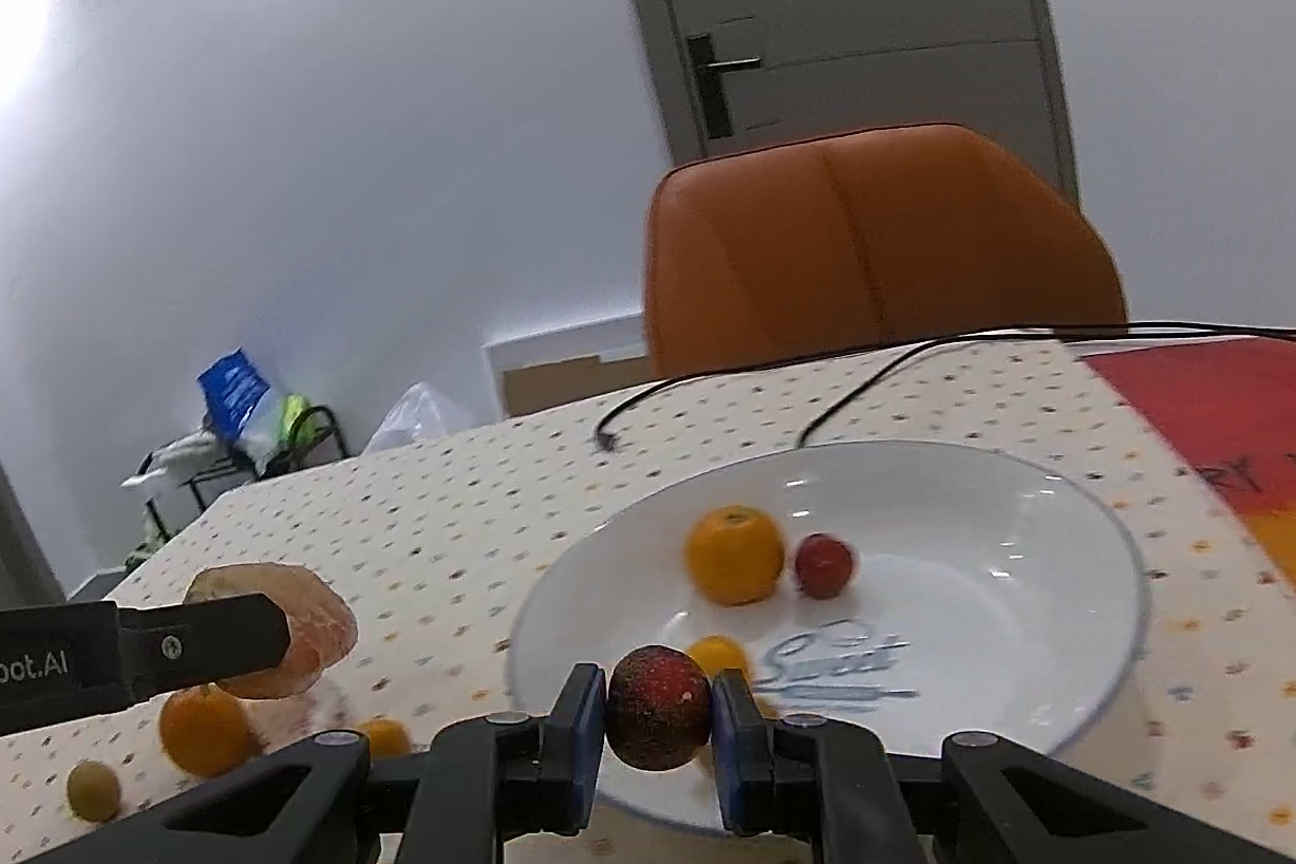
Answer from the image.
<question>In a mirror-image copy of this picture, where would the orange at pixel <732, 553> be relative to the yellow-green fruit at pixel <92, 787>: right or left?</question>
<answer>Left</answer>
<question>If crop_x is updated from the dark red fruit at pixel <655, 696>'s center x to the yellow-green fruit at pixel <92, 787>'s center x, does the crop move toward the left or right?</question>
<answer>Left</answer>
